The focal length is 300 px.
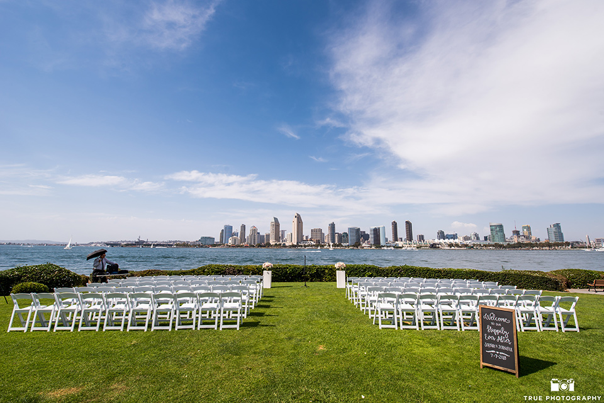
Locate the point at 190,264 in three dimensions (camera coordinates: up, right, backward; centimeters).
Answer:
(-1194, -2118, -5638)

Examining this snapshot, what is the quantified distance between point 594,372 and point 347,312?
5474 millimetres

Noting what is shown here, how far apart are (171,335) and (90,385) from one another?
2412 millimetres

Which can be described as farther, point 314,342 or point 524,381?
point 314,342

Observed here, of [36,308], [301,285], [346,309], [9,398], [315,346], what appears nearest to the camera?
[9,398]

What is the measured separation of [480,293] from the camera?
27.9 ft

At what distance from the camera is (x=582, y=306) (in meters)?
10.6

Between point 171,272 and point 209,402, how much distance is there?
17.0 metres

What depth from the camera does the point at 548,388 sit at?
4.28 meters

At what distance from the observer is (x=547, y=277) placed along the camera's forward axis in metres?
16.0

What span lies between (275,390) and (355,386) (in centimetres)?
113

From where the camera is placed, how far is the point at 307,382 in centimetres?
432

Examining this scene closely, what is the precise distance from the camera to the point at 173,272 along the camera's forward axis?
62.6 ft

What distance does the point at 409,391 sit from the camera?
13.5ft

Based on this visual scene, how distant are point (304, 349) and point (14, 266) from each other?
6170cm

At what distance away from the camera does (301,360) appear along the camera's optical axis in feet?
16.9

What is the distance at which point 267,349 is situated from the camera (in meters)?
5.71

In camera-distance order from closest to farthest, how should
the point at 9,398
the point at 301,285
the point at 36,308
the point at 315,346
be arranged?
the point at 9,398
the point at 315,346
the point at 36,308
the point at 301,285

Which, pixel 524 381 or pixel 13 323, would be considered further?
pixel 13 323

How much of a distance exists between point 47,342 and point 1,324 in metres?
2.84

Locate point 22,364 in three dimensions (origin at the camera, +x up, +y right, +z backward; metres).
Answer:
(-2.74, -4.69, -4.97)

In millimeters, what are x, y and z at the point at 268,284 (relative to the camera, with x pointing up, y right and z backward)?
(-4241, -1681, -15039)

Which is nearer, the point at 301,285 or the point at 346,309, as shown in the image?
the point at 346,309
